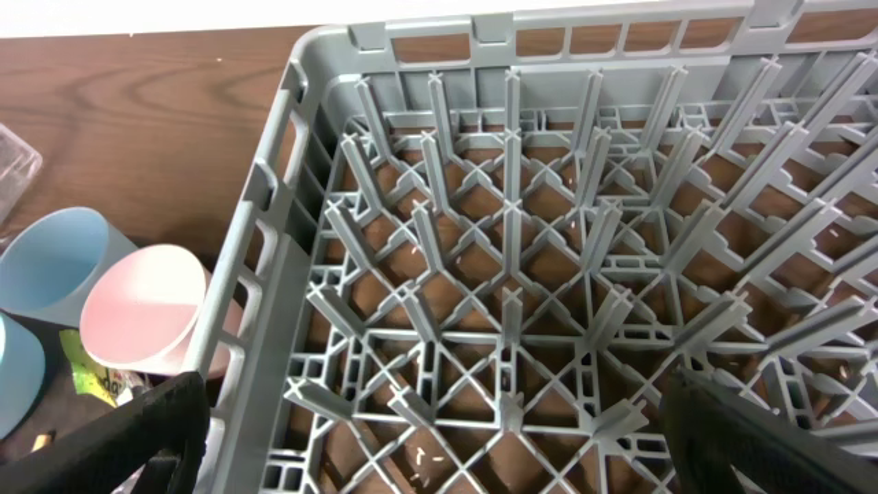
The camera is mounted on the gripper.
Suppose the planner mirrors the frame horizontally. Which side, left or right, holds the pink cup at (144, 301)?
right
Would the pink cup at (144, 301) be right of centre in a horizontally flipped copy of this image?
yes
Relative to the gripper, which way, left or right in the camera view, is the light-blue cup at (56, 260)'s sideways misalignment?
left
